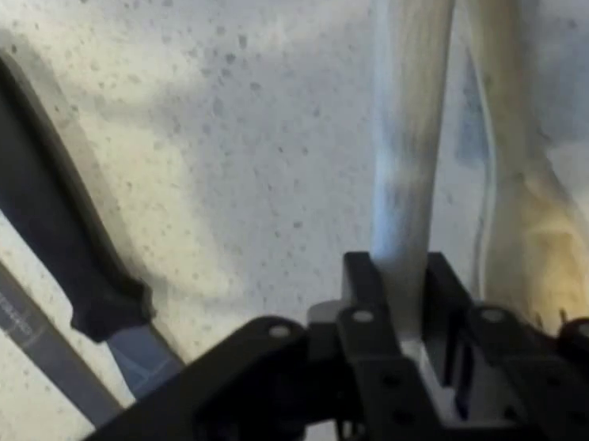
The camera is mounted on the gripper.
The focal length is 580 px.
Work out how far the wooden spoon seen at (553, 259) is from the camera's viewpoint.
28.1cm from the camera.
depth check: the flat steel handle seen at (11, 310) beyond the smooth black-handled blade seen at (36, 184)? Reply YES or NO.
YES
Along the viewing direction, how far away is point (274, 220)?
About 26.1cm from the camera.
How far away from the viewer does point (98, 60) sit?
It's 22.5cm away.
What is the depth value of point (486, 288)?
28.5cm, roughly.
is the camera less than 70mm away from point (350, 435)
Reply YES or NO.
NO
